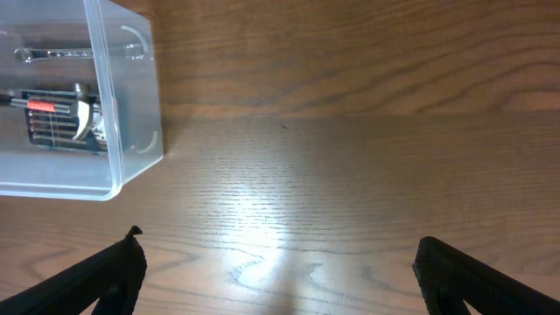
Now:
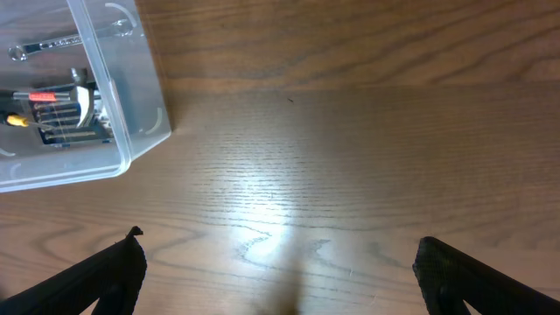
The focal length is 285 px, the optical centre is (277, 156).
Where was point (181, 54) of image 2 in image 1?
[179, 82]
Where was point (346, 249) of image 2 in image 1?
[339, 273]
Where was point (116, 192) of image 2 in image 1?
[111, 214]
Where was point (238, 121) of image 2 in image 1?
[233, 146]
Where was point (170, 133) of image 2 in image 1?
[162, 156]
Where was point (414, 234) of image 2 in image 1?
[405, 257]
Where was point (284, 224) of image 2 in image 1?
[278, 247]
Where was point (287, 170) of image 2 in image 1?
[280, 194]
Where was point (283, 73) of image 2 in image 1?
[277, 101]
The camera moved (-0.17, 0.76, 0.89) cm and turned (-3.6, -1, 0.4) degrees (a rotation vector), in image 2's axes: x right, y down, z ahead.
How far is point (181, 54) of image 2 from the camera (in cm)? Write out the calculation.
Match in image 1: (179, 82)
Lens distortion: small
Corrected for the turn = (179, 82) rotated by (3.6, 1, -0.4) degrees = (182, 64)
Parallax in y = 64 - 54 = 10 px
Pixels from centre = 64 - 156 = -92 px
Depth = (focal length * move down - pixels from centre * move ahead) / parallax = (285 * 0.76 - (-92) * 0.89) / 10 = (216.6 - (-81.88)) / 10 = 298.48 / 10 = 29.8 cm
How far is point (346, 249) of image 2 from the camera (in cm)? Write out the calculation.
Match in image 1: (339, 273)
Lens distortion: small
Corrected for the turn = (339, 273) rotated by (3.6, 1, -0.4) degrees = (343, 253)
Parallax in y = 253 - 249 = 4 px, too small to triangulate
Estimated depth ~ 34.6 cm
